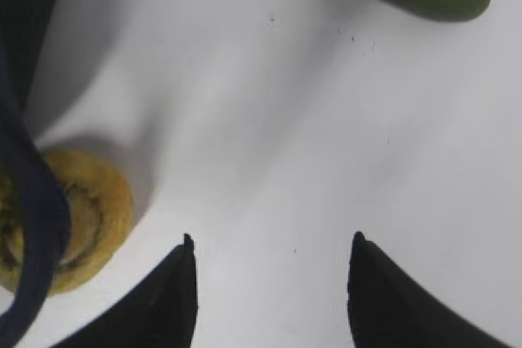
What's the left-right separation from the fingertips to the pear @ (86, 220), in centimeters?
From here, 8.7 cm left.
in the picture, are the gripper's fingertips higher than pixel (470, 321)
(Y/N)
Y.
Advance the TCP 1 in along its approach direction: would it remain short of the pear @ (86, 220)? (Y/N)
Y
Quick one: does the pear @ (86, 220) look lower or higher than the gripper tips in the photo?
In the photo, the pear @ (86, 220) appears higher than the gripper tips.
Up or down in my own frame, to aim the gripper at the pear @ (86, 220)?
The gripper should go down.
